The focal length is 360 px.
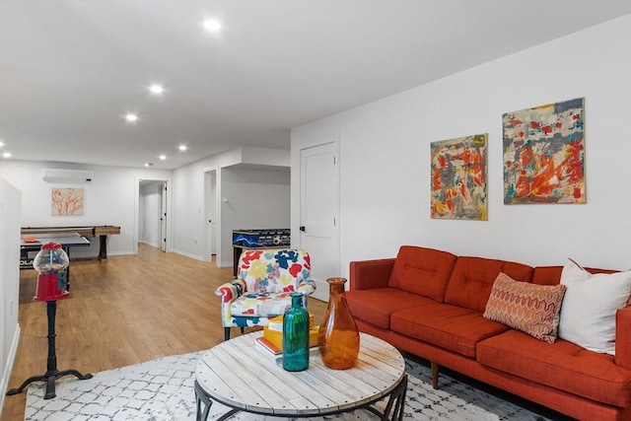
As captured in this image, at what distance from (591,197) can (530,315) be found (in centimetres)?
97

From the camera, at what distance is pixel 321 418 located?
2066 millimetres

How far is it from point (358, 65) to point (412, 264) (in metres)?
1.80

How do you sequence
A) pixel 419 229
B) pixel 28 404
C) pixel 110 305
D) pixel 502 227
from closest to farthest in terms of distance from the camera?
1. pixel 28 404
2. pixel 502 227
3. pixel 419 229
4. pixel 110 305

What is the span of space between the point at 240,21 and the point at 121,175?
8.73m

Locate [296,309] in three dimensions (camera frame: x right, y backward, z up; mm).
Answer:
(-87, -1644, -445)

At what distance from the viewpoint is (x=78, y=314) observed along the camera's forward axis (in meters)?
4.17

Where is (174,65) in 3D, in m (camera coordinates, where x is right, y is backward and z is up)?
(-1.19, -3.07, 1.22)

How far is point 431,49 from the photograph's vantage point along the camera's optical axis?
9.23 feet

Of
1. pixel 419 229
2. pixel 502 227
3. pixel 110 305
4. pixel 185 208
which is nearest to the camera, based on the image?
pixel 502 227

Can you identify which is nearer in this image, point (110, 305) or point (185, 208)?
point (110, 305)

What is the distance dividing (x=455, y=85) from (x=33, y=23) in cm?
324

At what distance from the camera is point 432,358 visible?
2.37m

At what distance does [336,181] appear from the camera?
4637mm

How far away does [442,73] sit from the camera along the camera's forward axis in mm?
3283

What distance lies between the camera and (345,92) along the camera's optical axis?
12.5 ft

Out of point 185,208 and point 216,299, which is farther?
point 185,208

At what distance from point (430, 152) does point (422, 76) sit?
701 mm

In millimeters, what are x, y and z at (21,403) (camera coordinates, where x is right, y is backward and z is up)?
(-1808, -2236, -1187)

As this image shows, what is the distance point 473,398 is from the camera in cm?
229

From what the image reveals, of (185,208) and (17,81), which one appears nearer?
(17,81)

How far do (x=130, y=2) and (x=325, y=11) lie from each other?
1.15 m

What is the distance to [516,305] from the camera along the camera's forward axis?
87.7 inches
